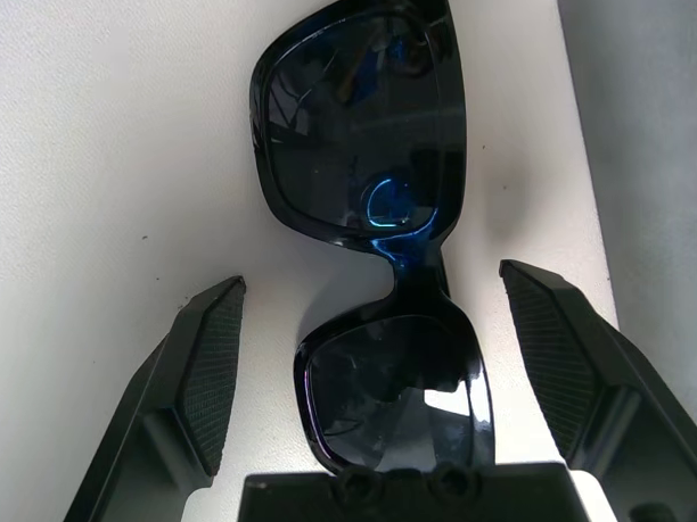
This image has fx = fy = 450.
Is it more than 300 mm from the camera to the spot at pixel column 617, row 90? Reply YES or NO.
NO
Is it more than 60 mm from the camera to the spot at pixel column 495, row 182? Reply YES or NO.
YES
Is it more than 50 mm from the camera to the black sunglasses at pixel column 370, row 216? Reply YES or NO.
YES
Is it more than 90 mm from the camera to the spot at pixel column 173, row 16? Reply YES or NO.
YES
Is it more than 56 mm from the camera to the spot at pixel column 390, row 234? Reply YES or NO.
YES
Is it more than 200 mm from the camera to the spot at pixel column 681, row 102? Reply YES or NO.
NO
